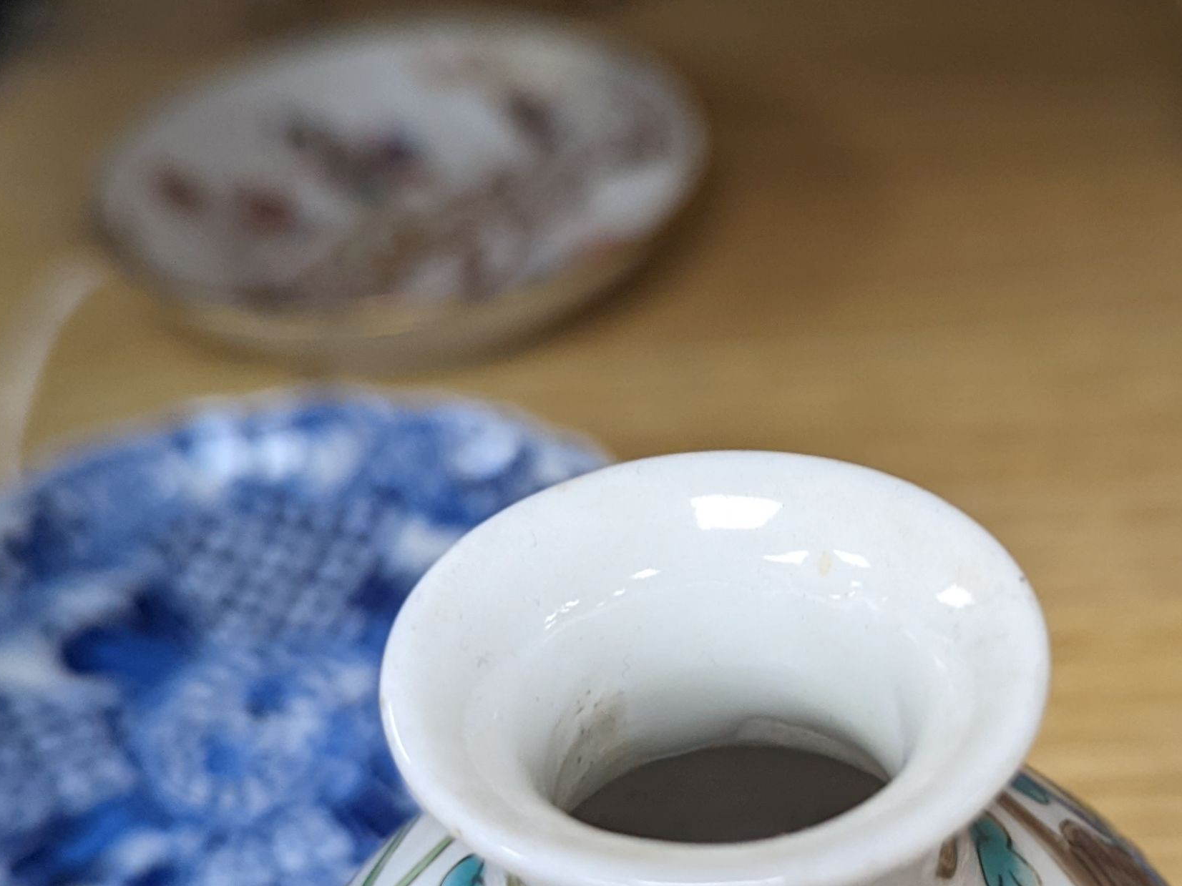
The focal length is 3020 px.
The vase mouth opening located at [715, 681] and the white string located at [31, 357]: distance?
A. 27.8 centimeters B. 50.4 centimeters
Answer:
A. 27.8 centimeters
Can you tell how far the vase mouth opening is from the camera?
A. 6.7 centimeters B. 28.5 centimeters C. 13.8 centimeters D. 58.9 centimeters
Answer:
B. 28.5 centimeters
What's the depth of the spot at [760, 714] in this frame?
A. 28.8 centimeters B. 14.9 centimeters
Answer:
A. 28.8 centimeters
